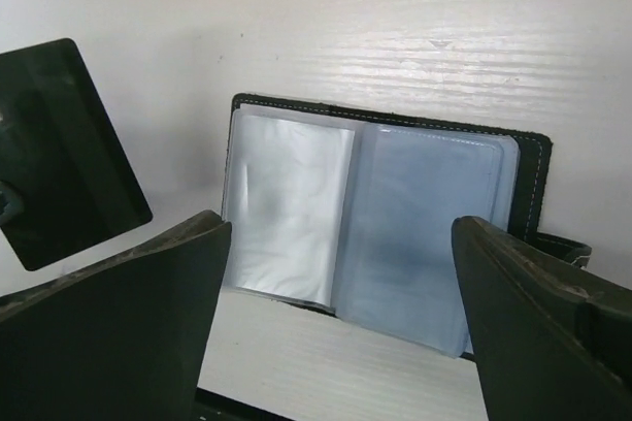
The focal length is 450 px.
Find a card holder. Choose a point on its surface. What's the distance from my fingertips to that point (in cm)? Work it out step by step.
Where the fingertips would meet: pixel (338, 226), depth ≈ 14.9 cm
Card holder: pixel (354, 183), depth ≈ 20.9 cm
Ahead = object depth − fingertip depth = 20.9 − 14.9 = 6.0 cm
Right of the fingertips ≈ 0.6 cm
Down from the fingertips ≈ -1.3 cm
Total distance = √(ahead² + right² + down²) = √(6.0² + 0.6² + (-1.3)²) = 6.2 cm
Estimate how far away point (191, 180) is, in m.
0.257
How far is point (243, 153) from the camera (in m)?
0.223
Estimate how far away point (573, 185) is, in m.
0.181
